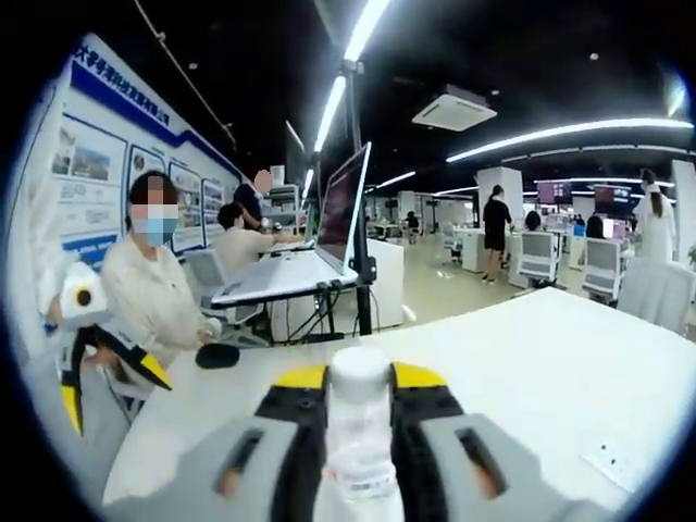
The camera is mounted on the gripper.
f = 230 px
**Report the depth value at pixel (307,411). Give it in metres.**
The scene depth at pixel (307,411) is 0.06 meters.

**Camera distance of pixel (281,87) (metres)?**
Pixel (281,87) has a depth from the camera of 2.12 meters.

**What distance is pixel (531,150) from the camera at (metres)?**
The distance from the camera to pixel (531,150) comes out to 3.40 meters.

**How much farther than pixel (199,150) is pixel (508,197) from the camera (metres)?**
The front-to-back separation from pixel (199,150) back to pixel (508,197) is 1.66 meters.

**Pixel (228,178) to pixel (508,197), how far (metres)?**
Measured in 3D, the distance from pixel (228,178) to pixel (508,197) is 6.19 meters.

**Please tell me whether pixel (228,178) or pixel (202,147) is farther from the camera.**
Checking pixel (228,178) against pixel (202,147), the farther from the camera turns out to be pixel (228,178).

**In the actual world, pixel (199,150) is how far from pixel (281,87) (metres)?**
Pixel (199,150) and pixel (281,87) sit about 1.61 meters from each other.

